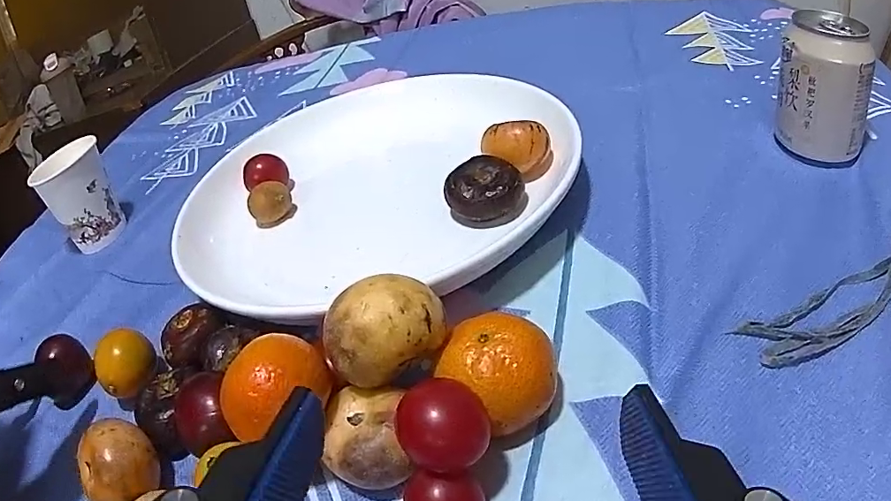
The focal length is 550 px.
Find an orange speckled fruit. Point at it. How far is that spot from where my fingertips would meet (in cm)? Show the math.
Where the fingertips would meet: pixel (478, 406), depth ≈ 12.9 cm
Orange speckled fruit: pixel (503, 356), depth ≈ 18.8 cm
Ahead = object depth - fingertip depth = 18.8 - 12.9 = 5.9 cm
Right of the fingertips ≈ 0.9 cm
Down from the fingertips ≈ -0.2 cm
Distance = √(ahead² + right² + down²) = √(5.9² + 0.9² + (-0.2)²) = 6.0 cm
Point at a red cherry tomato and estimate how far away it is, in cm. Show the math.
Position in the image: (444, 428)
Opposite edges: (395, 425), (490, 425)
Span in pixels = 490 - 395 = 95 px
Actual span ≈ 3.0 cm
Depth = focal length · actual span / span in pixels = 550 · 3.0 / 95 = 17.4 cm
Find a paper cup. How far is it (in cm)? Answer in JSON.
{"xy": [71, 181], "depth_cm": 34.4}
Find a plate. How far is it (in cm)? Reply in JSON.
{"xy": [370, 157], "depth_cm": 38.3}
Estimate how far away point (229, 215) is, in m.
0.346
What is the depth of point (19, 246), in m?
0.414
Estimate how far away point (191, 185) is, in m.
0.436
